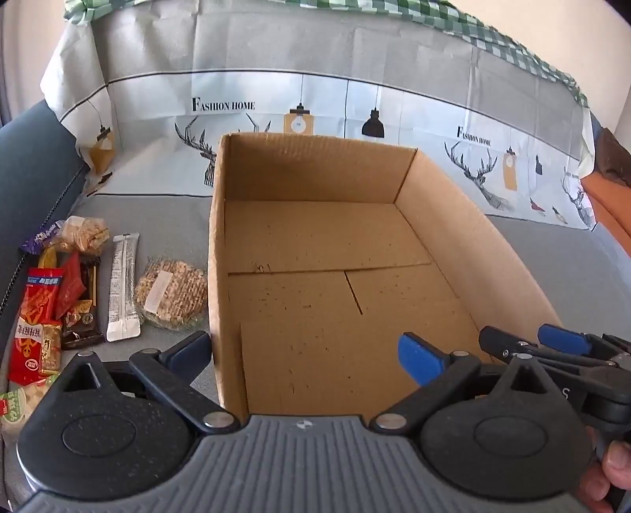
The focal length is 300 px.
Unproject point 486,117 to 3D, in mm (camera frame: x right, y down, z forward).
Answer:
(488, -400, 610)

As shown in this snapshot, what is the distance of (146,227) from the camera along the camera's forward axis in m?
0.379

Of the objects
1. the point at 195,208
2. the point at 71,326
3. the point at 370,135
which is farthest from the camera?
the point at 370,135

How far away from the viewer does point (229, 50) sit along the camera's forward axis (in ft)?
1.465

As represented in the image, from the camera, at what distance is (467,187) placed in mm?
638

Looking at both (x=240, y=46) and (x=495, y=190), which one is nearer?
(x=240, y=46)

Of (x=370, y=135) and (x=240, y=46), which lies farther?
(x=370, y=135)

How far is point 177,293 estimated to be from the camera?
11.31 inches

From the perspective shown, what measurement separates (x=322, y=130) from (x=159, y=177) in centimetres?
34.4

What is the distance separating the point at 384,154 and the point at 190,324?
1.111ft

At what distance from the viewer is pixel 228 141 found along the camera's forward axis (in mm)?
317

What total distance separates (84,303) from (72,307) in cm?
1.6

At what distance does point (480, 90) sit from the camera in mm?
571

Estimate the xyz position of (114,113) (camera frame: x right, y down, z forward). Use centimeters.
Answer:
(-37.7, -29.5, 42.2)

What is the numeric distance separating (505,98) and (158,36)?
34.59 inches

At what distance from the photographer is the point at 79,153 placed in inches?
15.14

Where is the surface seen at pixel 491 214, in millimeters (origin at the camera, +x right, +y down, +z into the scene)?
(438, -119, 586)

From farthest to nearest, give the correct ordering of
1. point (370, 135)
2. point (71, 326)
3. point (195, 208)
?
1. point (370, 135)
2. point (195, 208)
3. point (71, 326)

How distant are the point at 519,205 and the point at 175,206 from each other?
2.775ft

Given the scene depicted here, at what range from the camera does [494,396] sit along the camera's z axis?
0.202 feet

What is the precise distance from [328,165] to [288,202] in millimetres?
79

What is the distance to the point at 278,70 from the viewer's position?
49.3cm
